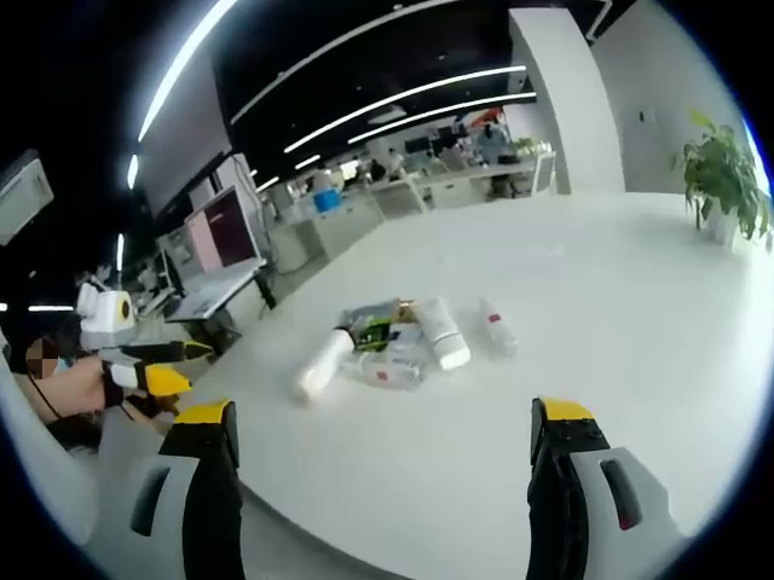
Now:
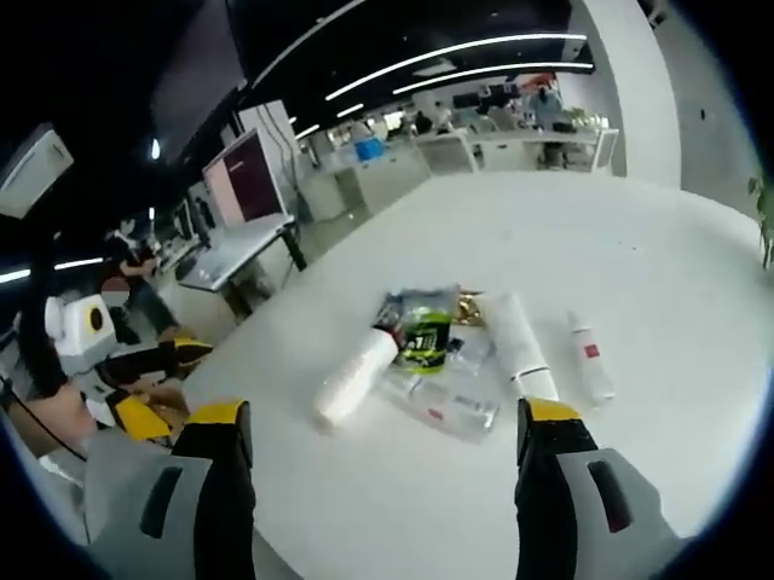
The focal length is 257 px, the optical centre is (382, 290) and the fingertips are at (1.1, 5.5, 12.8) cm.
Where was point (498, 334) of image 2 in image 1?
[425, 324]
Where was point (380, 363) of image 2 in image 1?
[342, 351]
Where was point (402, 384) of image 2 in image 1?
[356, 360]
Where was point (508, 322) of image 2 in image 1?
[432, 313]
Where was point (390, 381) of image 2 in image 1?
[349, 360]
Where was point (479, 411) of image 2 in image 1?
[410, 367]
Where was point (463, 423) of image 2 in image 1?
[401, 378]
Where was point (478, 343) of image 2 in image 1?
[412, 332]
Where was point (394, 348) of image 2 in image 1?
[351, 342]
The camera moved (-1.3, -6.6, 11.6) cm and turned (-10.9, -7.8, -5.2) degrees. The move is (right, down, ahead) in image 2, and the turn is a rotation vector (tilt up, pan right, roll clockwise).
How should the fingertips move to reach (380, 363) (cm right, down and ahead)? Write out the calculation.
Same point in image 1: (342, 351)
Lens distortion: small
Without the rotation = (342, 351) rotated by (10.9, 7.8, 5.2) degrees = (375, 298)
Shift in y = 298 - 363 = -65 px
Pixels from centre = 298 - 290 = 8 px
Depth = (focal length * move down - pixels from centre * move ahead) / shift = (257 * (-6.6) - 8 * 11.6) / (-65) = (-1696.2 - 92.8) / (-65) = -1789 / (-65) = 27.5 cm
Right of the camera ~ -0.2 cm
Down from the camera ~ 8.0 cm
From the fingertips = (right, down, depth) - fingertips = (-0.2, 8.0, 27.5) - (1.1, 5.5, 12.8) = (-1.3, 2.5, 14.7) cm
Between the fingers? no
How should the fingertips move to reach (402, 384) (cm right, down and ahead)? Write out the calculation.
Same point in image 1: (356, 360)
Lens distortion: small
Without the rotation = (356, 360) rotated by (10.9, 7.8, 5.2) degrees = (388, 308)
Shift in y = 308 - 384 = -76 px
Pixels from centre = 308 - 290 = 18 px
Depth = (focal length * move down - pixels from centre * move ahead) / shift = (257 * (-6.6) - 18 * 11.6) / (-76) = (-1696.2 - 208.8) / (-76) = -1905 / (-76) = 25.1 cm
Right of the camera ~ 2.0 cm
Down from the camera ~ 9.7 cm
From the fingertips = (right, down, depth) - fingertips = (2.0, 9.7, 25.1) - (1.1, 5.5, 12.8) = (0.9, 4.2, 12.3) cm
Between the fingers? no
